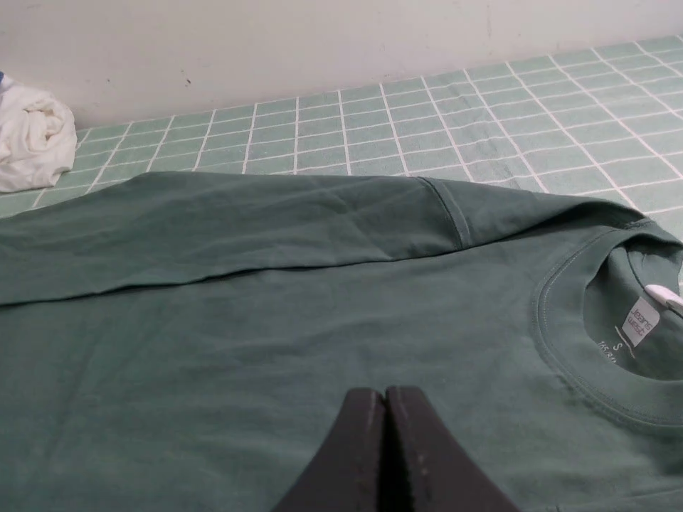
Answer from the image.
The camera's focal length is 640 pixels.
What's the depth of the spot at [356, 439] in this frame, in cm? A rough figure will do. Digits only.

9

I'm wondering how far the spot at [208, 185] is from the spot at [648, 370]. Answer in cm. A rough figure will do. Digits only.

35

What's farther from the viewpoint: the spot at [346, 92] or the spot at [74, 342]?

spot at [346, 92]

